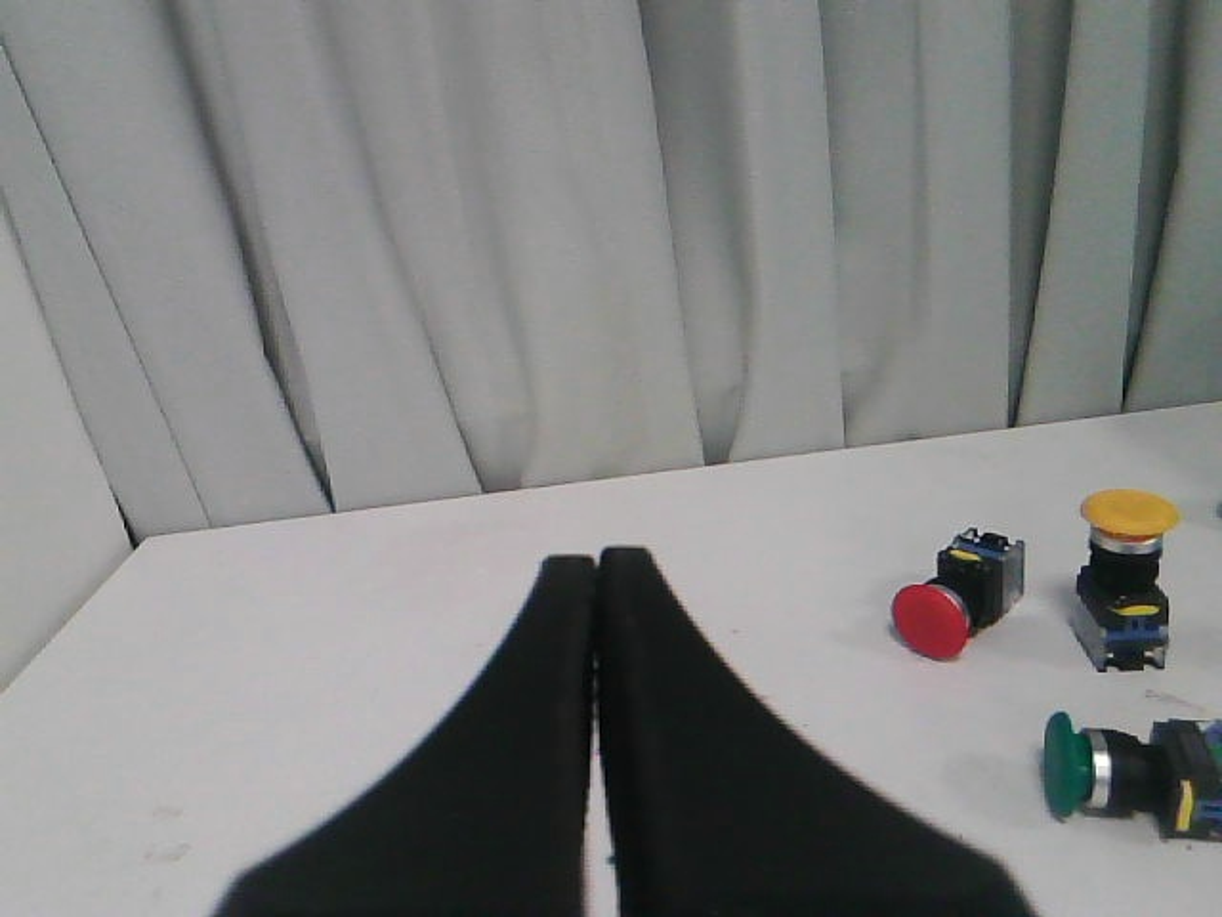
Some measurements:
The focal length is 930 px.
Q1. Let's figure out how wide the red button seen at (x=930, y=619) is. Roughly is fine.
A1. 38 millimeters

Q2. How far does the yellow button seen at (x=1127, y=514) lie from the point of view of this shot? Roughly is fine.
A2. 441 millimeters

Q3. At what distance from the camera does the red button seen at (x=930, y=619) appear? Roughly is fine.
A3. 469 millimeters

